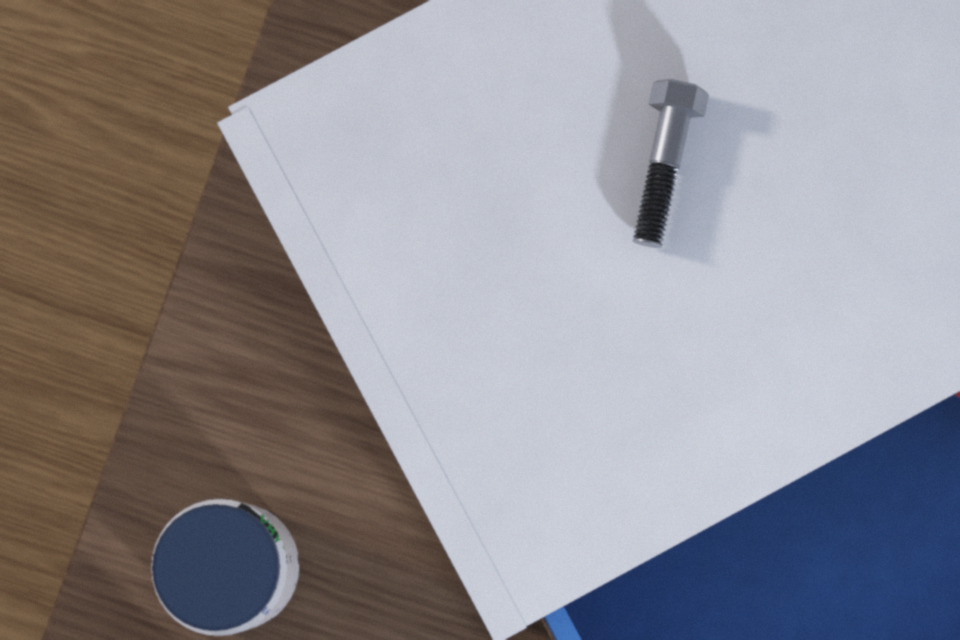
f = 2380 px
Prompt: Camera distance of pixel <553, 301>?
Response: Around 0.89 meters

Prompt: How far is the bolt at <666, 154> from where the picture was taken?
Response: Around 0.88 meters

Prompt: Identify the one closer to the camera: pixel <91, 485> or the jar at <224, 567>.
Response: The jar at <224, 567>

